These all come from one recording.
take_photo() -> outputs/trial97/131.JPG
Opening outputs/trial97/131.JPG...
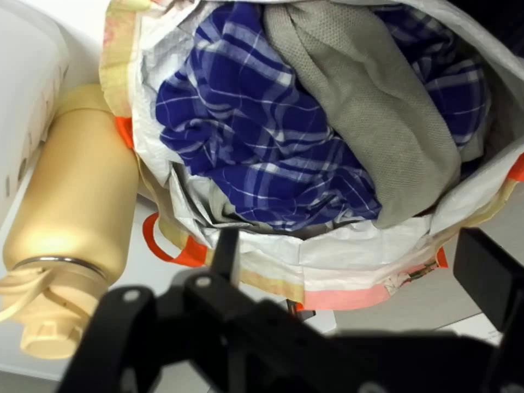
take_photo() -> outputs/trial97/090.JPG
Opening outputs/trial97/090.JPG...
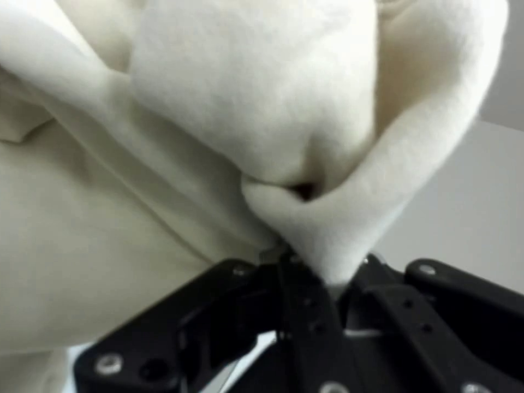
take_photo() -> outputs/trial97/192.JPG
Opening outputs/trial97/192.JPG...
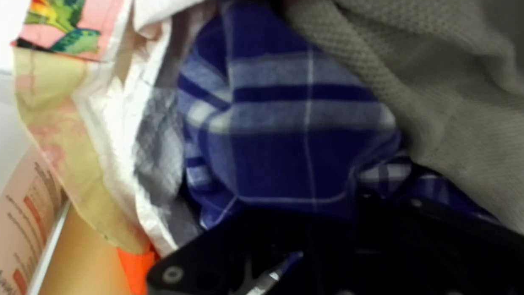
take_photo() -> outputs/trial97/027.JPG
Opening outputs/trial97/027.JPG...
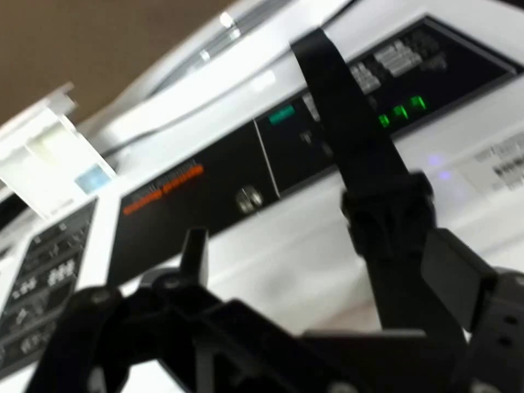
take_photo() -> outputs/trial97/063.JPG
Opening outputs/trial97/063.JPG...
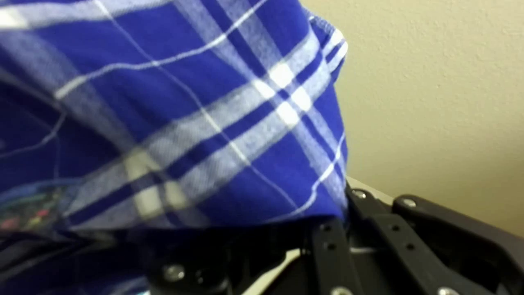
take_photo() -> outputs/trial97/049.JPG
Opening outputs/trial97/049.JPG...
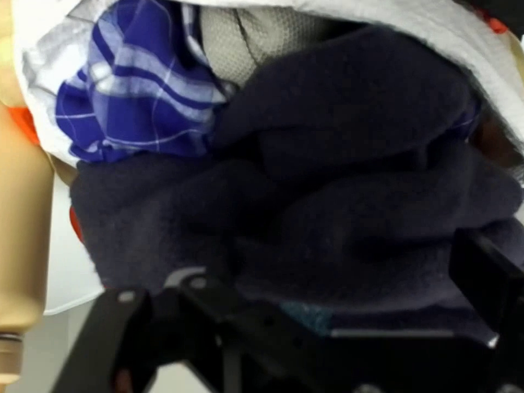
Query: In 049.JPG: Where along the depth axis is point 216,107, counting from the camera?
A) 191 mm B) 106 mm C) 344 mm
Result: A)
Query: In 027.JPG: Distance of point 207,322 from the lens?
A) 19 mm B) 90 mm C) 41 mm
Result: B)
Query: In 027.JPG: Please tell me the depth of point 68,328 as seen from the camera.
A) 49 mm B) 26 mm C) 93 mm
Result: C)
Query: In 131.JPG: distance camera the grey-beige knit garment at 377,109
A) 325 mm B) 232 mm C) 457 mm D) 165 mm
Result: A)
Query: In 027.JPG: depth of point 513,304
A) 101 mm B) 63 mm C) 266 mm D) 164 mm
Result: A)
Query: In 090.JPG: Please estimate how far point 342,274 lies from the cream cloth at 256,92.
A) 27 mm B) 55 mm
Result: B)
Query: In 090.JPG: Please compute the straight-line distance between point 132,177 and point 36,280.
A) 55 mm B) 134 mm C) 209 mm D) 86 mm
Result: A)
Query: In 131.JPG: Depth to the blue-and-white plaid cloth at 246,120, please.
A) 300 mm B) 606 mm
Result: A)
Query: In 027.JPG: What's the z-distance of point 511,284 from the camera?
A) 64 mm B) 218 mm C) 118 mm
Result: C)
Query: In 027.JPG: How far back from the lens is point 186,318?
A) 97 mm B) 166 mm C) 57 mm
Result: A)
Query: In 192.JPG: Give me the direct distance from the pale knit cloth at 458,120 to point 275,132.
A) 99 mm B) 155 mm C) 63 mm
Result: A)
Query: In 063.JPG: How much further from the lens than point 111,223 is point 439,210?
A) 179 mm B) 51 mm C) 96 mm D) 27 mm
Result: D)
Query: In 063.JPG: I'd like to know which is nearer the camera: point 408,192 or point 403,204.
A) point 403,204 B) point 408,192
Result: A)
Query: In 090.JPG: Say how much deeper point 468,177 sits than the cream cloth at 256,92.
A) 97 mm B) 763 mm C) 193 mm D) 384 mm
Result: B)
